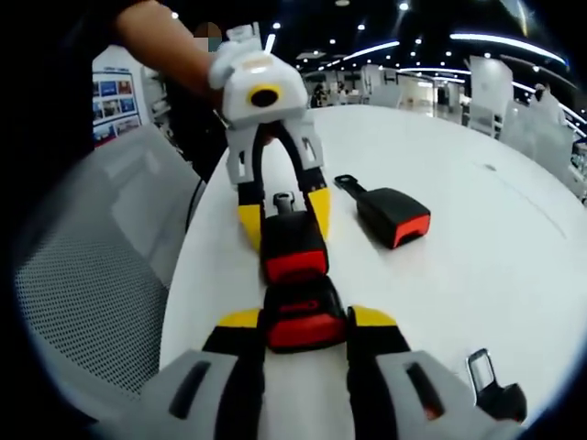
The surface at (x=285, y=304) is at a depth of 110 mm.
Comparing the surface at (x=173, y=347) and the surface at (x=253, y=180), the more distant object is the surface at (x=253, y=180).
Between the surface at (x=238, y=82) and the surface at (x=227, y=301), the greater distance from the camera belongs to the surface at (x=227, y=301).
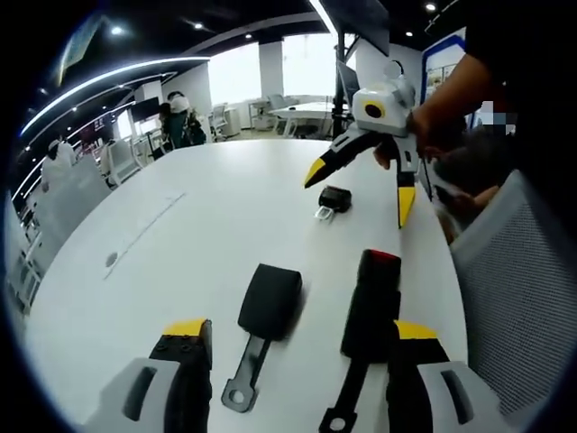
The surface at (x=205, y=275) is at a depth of 231 mm.
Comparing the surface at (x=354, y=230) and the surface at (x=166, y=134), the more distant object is the surface at (x=166, y=134).
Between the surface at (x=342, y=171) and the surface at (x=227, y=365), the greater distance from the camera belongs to the surface at (x=342, y=171).
